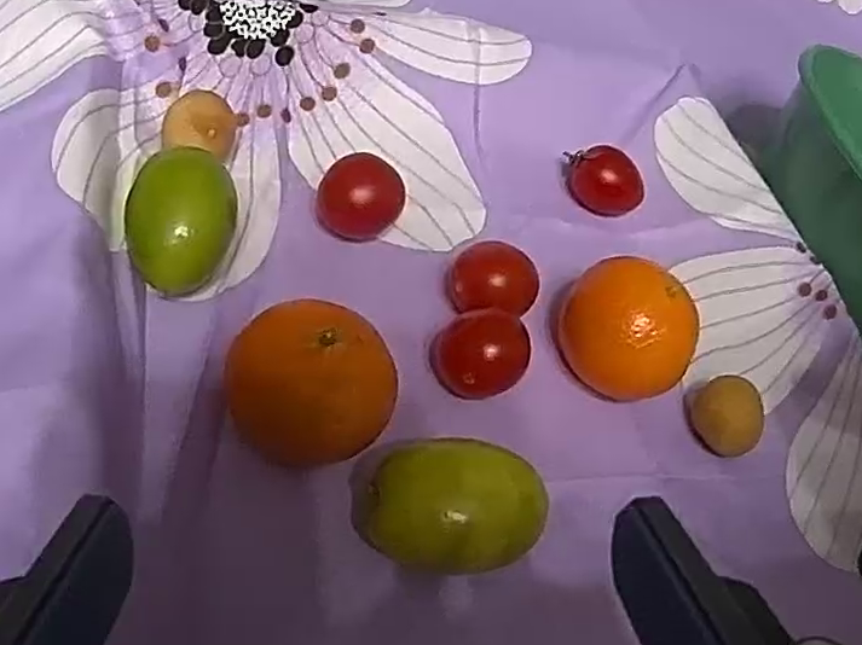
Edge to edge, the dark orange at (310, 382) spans 4.2cm.
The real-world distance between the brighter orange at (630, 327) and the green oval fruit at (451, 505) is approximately 8.7cm.
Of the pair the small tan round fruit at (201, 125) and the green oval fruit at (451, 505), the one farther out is the small tan round fruit.
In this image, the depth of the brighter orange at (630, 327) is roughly 21.7cm.
